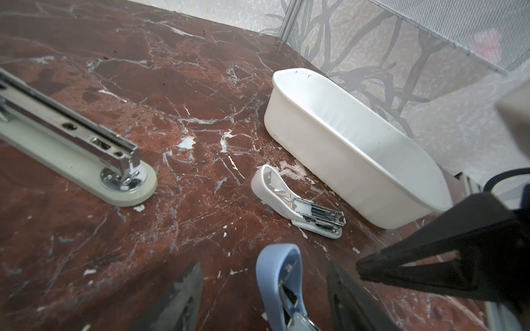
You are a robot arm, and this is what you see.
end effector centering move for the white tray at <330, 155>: Right: 3.1 inches, up: 0.0 inches
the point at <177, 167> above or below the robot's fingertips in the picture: Above
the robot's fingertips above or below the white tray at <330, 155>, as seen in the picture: Below
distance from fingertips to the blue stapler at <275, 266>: 0.3 inches
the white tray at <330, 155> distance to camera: 8.5 inches
